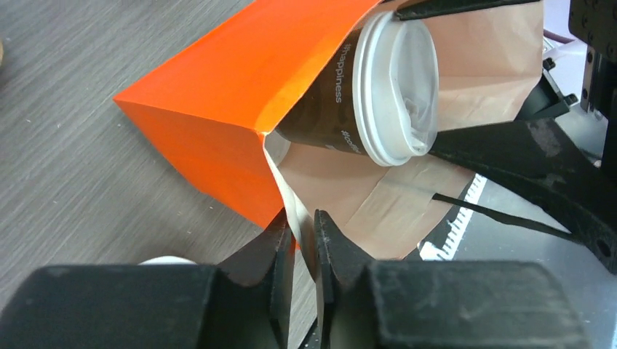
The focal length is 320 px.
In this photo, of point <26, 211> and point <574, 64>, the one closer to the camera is point <26, 211>.
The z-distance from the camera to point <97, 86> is 33.6 centimetres.
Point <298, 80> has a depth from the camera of 12.7 centimetres.
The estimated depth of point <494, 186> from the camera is 49.6 centimetres.
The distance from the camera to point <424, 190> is 19.7 centimetres.
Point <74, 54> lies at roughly 33.3 centimetres from the camera.
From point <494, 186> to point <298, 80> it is 47.8 centimetres.
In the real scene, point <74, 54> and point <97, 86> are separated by 4.1 centimetres, point to point.
